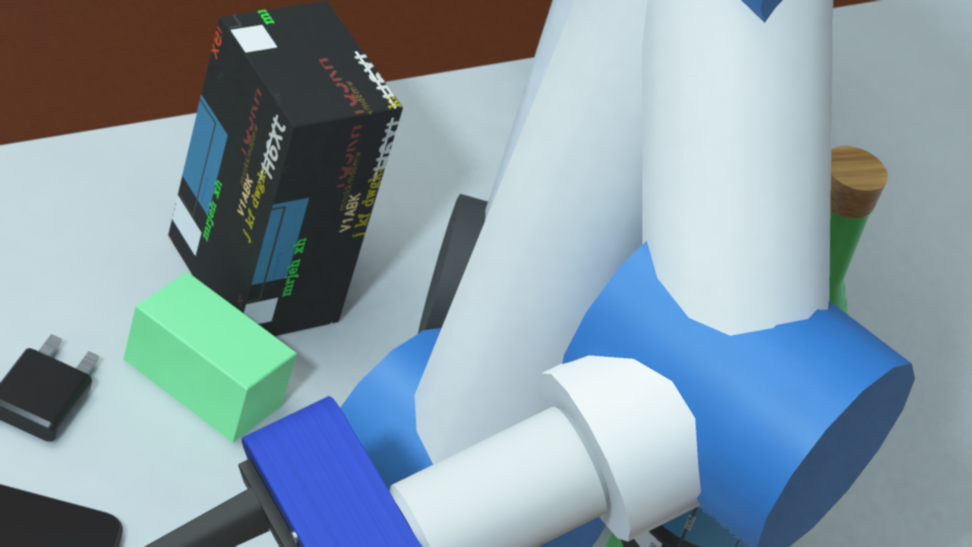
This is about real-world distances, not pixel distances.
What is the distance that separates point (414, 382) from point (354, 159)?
22.1 cm

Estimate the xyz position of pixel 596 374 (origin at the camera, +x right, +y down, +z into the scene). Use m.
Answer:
(0.044, 0.040, 1.130)

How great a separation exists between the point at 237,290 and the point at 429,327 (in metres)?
0.148

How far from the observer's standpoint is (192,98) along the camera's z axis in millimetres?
2791

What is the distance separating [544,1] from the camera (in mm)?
3046

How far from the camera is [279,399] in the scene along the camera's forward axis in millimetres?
1512

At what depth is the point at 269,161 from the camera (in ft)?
4.820

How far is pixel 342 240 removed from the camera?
5.007 ft

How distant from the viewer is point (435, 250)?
64.59 inches

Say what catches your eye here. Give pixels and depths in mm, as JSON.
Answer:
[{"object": "box", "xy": [283, 165], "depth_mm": 1457}]

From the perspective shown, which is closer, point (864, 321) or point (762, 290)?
point (762, 290)

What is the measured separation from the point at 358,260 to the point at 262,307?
0.101 meters

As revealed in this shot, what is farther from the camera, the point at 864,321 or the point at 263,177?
the point at 864,321

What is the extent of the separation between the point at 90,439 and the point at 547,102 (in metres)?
0.406

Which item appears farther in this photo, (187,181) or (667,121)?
(187,181)

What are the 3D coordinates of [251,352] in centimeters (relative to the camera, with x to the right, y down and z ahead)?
(-12.2, 4.1, 148.5)

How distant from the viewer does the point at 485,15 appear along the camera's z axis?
9.850 feet

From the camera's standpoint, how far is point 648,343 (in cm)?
112.9
